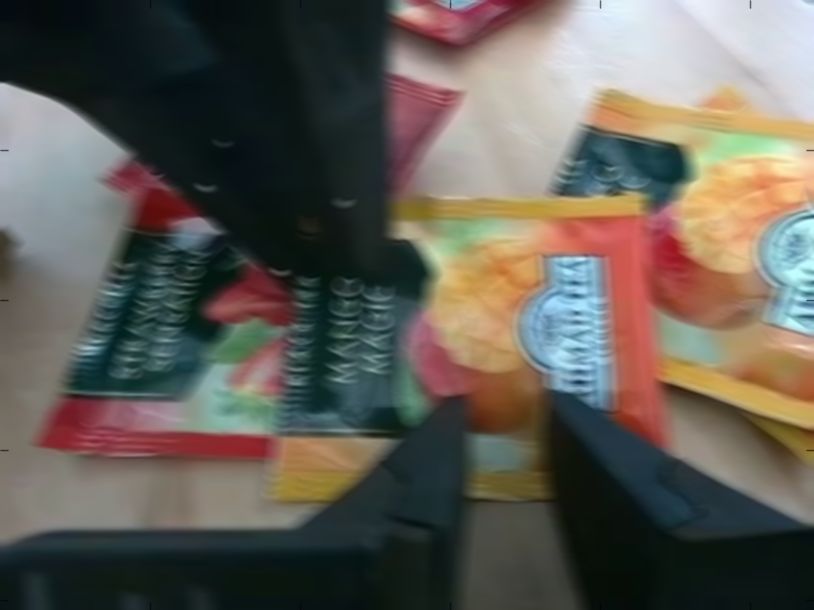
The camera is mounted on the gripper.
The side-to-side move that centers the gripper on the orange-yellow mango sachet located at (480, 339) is 5mm left.
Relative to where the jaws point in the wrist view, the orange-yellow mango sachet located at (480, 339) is 15mm up.
